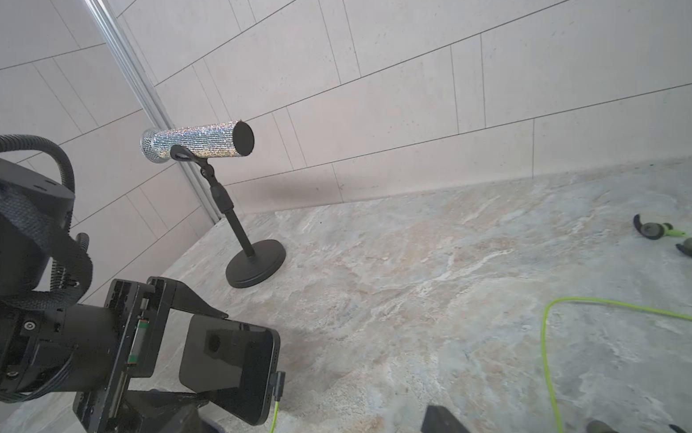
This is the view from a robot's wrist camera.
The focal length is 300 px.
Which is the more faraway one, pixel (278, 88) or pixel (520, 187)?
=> pixel (278, 88)
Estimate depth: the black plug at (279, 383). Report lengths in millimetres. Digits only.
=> 215
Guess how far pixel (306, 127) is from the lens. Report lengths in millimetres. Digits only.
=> 594
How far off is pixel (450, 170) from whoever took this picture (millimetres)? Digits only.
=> 536
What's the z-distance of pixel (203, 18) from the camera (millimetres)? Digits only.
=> 561
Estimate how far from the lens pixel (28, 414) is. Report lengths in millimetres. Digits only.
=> 372
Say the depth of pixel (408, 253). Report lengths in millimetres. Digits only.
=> 425
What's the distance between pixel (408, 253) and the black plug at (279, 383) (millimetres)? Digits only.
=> 260
